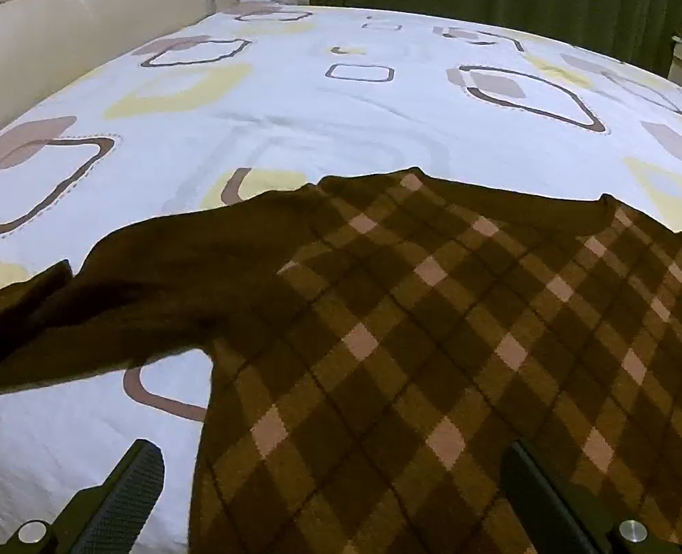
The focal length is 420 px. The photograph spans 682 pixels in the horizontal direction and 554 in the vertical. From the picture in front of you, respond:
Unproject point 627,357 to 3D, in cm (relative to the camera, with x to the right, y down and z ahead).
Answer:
(18.1, 4.5, 21.3)

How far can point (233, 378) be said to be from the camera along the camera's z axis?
0.207 metres

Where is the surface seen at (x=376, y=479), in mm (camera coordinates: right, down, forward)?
(16, 86, 163)

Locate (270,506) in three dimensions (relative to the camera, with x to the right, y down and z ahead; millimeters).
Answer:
(-30, 97, 155)

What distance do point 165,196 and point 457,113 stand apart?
1.217 feet

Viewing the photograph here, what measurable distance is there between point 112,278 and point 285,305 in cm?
11.5

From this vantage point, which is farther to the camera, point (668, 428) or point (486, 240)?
point (486, 240)

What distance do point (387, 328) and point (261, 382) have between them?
7.5cm

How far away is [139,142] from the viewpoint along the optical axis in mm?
449

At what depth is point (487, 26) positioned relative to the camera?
1236 millimetres

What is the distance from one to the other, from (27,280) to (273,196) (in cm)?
21.8

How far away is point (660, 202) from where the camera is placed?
376mm

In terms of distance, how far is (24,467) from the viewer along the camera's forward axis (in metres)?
0.162

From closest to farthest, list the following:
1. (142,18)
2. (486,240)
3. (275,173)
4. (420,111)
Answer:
(486,240) < (275,173) < (420,111) < (142,18)

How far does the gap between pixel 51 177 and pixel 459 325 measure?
1.552 ft

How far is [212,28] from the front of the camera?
3.434ft

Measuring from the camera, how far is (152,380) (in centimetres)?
20.8

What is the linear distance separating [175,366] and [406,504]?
0.143 metres

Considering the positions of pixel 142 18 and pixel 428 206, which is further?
pixel 142 18

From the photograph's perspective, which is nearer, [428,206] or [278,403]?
[278,403]

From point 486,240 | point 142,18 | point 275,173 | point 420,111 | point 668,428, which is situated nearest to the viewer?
point 668,428

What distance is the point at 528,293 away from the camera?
0.824 ft

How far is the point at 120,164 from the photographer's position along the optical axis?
1.336 ft
